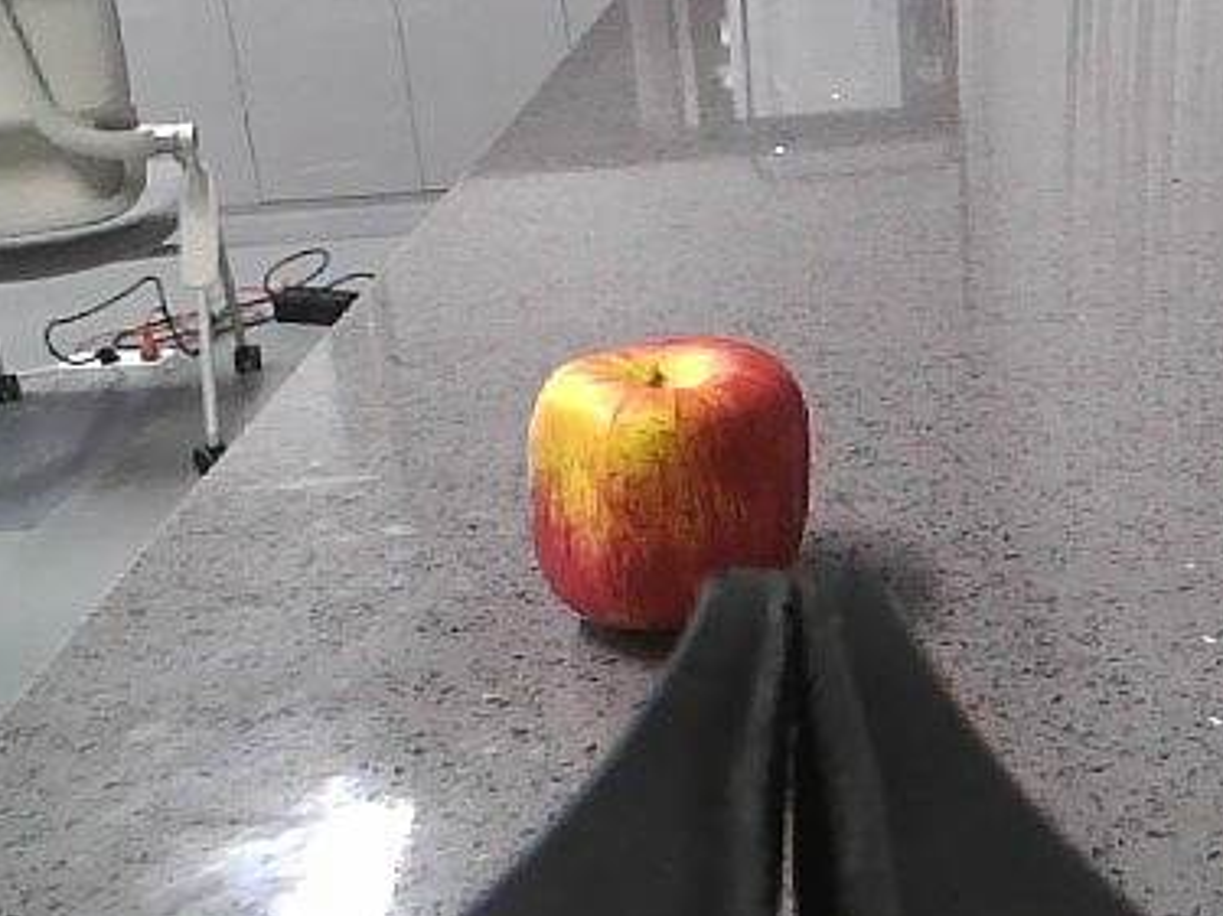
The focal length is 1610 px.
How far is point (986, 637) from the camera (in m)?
0.371
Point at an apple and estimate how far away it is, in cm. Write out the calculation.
Pixel: (666, 448)
Edges: (668, 340), (668, 630)
Size in pixels = 630 - 340 = 290 px
Physical size ≈ 7.0 cm
Depth = focal length × physical size / size in pixels = 1610 × 7.0 / 290 = 38.9 cm
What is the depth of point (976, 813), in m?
0.085
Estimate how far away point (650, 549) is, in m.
0.370
